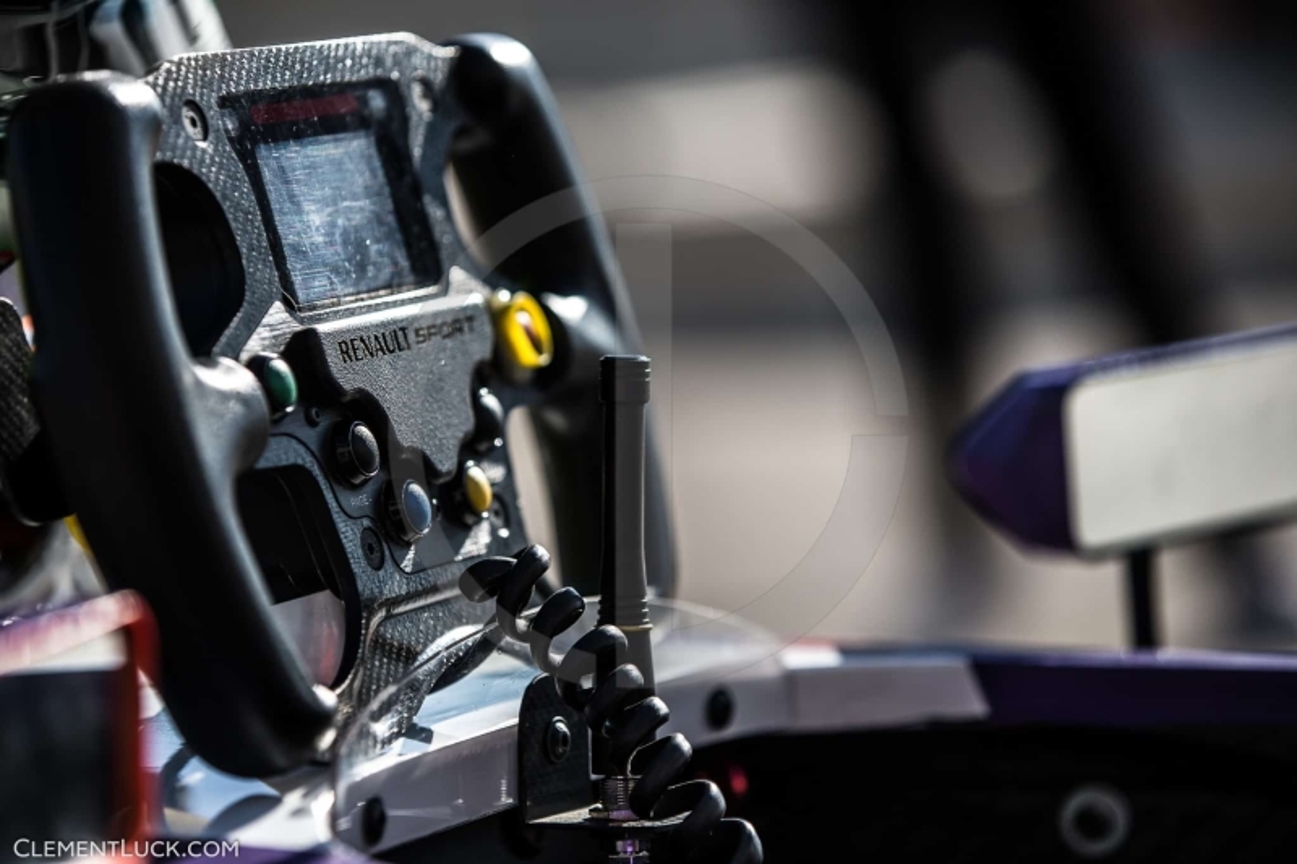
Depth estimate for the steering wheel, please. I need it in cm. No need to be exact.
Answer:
72 cm
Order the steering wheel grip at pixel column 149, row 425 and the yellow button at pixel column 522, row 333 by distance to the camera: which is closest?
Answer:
the steering wheel grip
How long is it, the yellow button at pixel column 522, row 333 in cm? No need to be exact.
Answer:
2 cm
